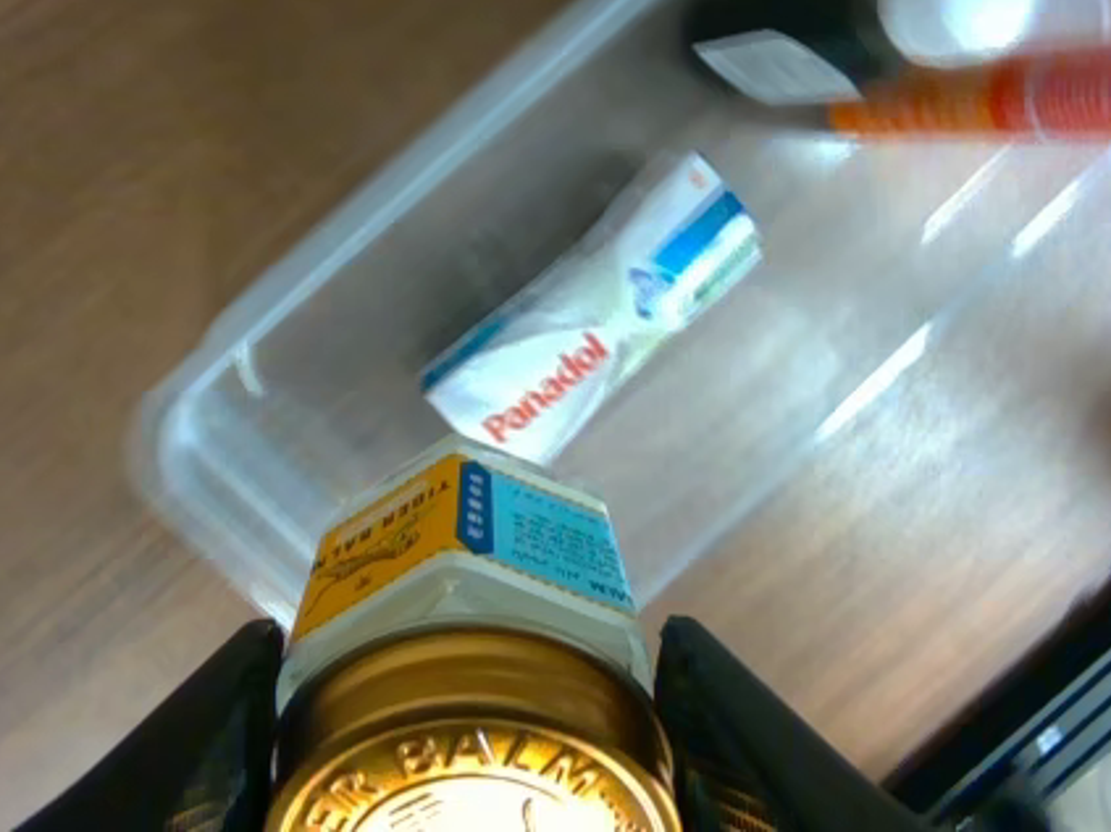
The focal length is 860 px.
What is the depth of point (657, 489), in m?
0.350
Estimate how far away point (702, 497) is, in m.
0.357
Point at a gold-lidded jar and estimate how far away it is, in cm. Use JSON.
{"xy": [463, 728], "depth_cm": 7.2}
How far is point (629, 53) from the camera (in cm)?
30.5
